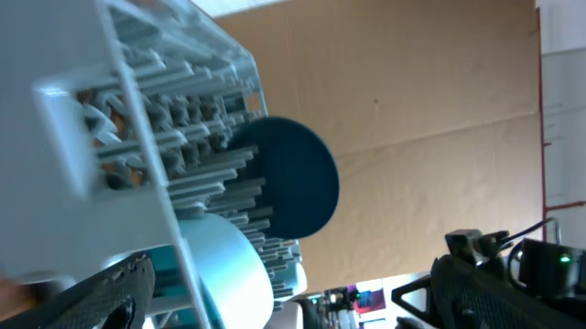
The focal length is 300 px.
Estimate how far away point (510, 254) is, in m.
0.37
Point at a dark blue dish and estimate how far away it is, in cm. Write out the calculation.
Position in the image: (294, 161)
Opposite edges: (261, 119), (317, 230)
Size in pixels = sqrt((317 - 261)^2 + (230 - 119)^2) = 124 px
Real size ≈ 19.1 cm
Depth = focal length * real size / size in pixels = 300 * 19.1 / 124 = 46.2 cm
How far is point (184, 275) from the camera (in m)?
0.17
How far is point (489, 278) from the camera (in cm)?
7.5
